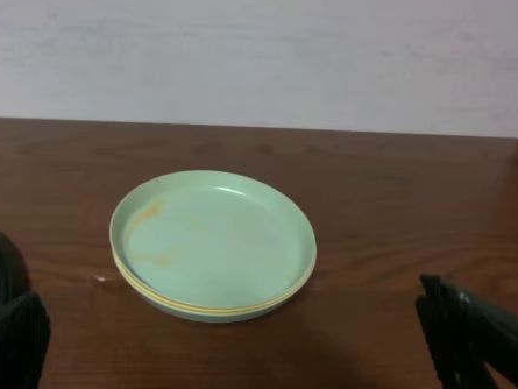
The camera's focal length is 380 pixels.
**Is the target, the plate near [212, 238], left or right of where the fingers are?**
Left for the plate near [212, 238].

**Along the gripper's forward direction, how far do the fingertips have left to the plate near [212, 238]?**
22.8 centimetres or so.

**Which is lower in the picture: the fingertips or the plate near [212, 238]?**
In the picture, the fingertips appear lower than the plate near [212, 238].

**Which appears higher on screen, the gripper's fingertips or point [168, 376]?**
In the frame, the gripper's fingertips appear higher than point [168, 376].

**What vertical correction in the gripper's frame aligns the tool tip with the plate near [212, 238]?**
You'd move 12.8 centimetres down.

